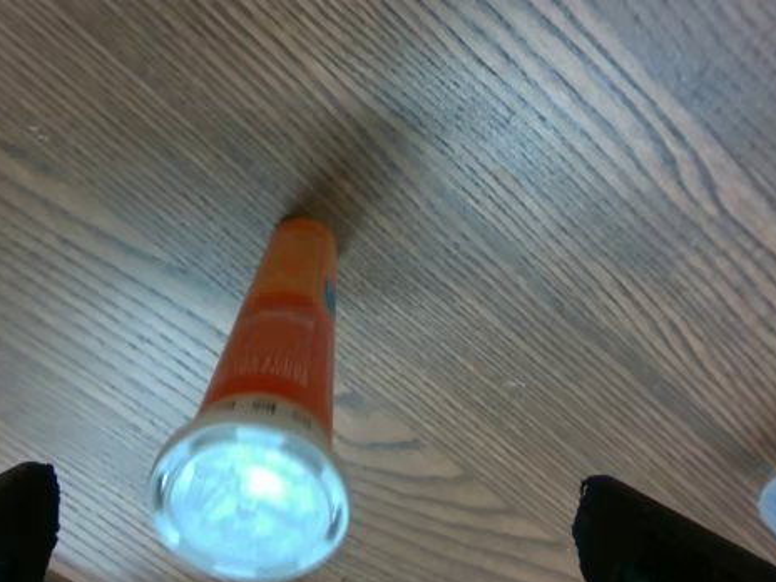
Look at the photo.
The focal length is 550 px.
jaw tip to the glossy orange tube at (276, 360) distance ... 1.0 inches
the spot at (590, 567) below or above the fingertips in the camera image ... below
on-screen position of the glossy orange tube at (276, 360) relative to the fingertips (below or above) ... above
